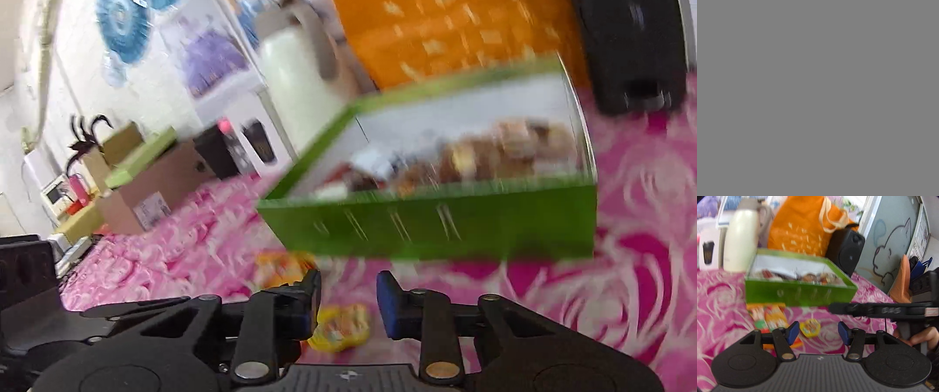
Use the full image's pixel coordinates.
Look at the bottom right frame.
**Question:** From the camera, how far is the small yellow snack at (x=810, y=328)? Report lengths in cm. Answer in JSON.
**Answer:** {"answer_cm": 20.8}

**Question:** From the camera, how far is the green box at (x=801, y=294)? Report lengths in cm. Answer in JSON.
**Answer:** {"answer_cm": 23.9}

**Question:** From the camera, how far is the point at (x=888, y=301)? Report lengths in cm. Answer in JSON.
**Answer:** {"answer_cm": 51.7}

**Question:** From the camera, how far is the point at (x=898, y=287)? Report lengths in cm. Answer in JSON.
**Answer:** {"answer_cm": 92.9}

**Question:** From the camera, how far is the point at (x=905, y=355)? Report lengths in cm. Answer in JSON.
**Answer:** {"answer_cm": 4.9}

